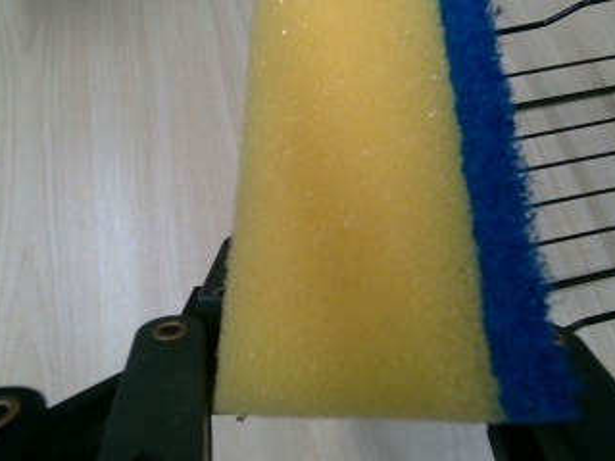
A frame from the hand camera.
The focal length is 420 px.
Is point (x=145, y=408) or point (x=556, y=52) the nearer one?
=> point (x=145, y=408)
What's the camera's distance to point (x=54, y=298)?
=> about 20.4 cm
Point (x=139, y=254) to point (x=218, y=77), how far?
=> about 11.9 cm
